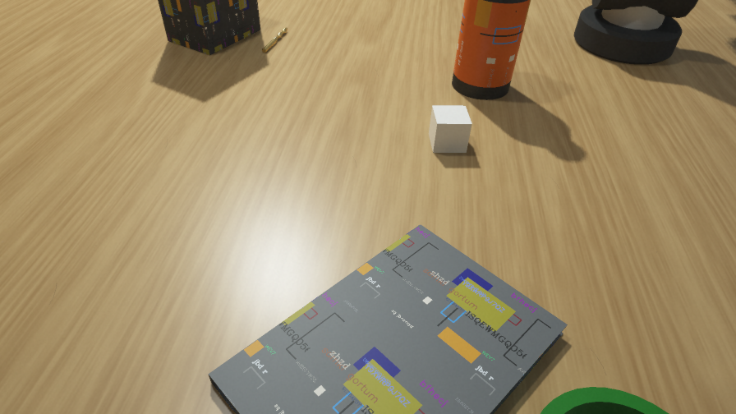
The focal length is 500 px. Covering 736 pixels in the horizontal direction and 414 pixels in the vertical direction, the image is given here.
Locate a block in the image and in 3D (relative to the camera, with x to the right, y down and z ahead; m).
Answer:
[449,129], at (0.074, -0.070, 0.449)

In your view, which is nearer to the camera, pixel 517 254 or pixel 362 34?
pixel 517 254

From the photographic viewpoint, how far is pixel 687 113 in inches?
21.03

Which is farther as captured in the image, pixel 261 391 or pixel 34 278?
pixel 34 278

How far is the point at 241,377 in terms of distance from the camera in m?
0.280

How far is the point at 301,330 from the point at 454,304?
0.099 meters

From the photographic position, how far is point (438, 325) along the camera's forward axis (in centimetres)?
31.0

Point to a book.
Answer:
(396, 341)

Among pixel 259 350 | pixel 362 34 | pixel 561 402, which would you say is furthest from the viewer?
pixel 362 34

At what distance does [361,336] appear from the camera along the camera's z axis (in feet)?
0.993

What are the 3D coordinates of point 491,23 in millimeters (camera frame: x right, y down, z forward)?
(121, -180, 487)

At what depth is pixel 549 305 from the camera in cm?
33.7

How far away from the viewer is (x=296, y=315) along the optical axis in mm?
313

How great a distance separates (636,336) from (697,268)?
0.303 feet

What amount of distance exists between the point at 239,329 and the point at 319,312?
52 mm

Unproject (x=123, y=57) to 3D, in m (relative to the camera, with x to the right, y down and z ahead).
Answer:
(-0.290, -0.177, 0.590)

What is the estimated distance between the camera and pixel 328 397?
0.896ft

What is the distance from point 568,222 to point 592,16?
37.8 centimetres

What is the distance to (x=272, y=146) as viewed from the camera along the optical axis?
46.5 centimetres
